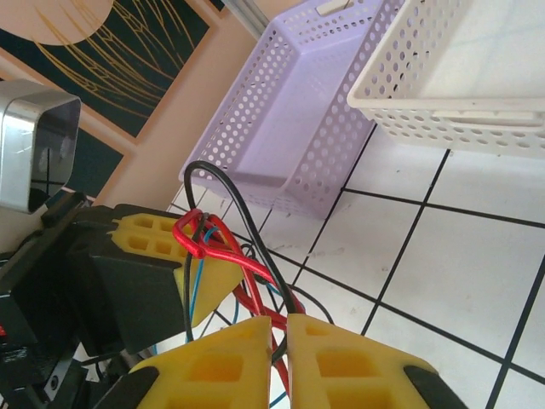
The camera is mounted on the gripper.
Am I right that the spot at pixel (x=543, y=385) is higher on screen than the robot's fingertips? No.
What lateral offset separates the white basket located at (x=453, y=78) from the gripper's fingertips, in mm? To line the gripper up with the white basket located at (x=453, y=78), it needs to move 189 millimeters right.
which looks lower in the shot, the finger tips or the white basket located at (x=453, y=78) In the shot, the finger tips appear lower than the white basket located at (x=453, y=78).
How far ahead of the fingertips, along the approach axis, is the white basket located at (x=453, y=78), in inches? In the pointing direction, the distance still to close between the jaws and the white basket located at (x=453, y=78) is 12.2 inches.
